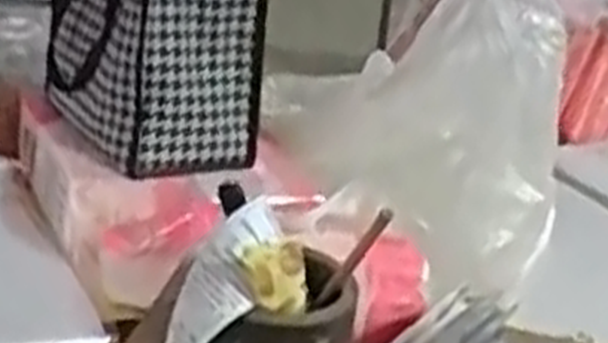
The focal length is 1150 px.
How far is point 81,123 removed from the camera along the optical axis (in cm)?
124.8

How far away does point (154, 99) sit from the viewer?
122.7 centimetres

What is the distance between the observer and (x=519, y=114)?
1.32 m

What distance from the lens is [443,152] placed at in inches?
50.99

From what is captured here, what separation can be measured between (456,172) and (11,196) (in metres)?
0.50

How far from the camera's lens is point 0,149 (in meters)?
1.37

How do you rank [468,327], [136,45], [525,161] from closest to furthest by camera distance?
[468,327], [136,45], [525,161]

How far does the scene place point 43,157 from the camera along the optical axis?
4.229 feet

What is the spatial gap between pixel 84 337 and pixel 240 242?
1.624 feet

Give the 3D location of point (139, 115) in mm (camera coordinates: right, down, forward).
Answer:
(-177, -60, 1229)

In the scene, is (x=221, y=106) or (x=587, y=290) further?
(x=587, y=290)

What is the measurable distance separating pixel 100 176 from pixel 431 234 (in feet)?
1.22

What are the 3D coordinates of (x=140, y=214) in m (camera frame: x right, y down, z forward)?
(-0.174, 0.045, 1.217)

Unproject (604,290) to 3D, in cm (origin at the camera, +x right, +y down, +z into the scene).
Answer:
(39.9, 15.9, 157.7)

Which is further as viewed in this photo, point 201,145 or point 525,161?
point 525,161

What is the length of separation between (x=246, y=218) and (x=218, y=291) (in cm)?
5.2

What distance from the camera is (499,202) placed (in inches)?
53.60

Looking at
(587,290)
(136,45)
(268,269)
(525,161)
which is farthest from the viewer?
(587,290)

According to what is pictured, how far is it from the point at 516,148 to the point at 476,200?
2.96 inches

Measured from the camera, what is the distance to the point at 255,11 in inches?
49.72

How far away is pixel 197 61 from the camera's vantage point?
123.8 centimetres

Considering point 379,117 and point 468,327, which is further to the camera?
point 379,117

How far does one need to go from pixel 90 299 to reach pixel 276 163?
271mm
